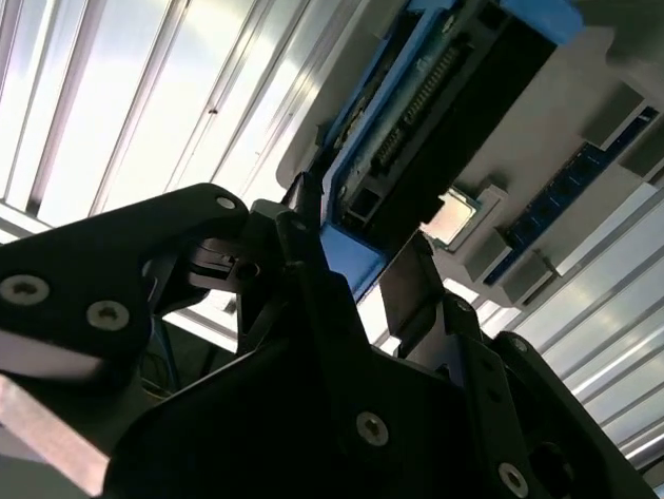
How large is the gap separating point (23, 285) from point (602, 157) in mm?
275

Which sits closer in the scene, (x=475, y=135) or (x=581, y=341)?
(x=475, y=135)

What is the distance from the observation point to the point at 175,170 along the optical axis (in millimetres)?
279

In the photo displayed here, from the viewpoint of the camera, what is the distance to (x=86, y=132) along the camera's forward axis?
26.7 centimetres

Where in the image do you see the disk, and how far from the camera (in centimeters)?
[436, 93], 10.9 centimeters

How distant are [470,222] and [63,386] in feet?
0.828

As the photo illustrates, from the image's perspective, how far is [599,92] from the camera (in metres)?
0.241

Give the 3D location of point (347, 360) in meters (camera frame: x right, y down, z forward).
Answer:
(0.003, 0.021, 0.078)

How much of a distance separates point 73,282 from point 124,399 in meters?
0.021

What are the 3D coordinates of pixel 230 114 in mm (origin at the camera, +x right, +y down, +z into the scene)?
(-64, -84, 260)

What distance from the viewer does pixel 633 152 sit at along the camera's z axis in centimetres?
25.5

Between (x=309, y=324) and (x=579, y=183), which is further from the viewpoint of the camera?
(x=579, y=183)

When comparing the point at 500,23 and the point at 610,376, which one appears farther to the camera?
the point at 610,376

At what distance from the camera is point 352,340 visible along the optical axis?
83 millimetres

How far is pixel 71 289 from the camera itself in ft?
0.224

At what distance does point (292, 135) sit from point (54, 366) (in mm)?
224

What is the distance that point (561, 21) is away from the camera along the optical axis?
0.091 m

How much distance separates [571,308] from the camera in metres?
0.331
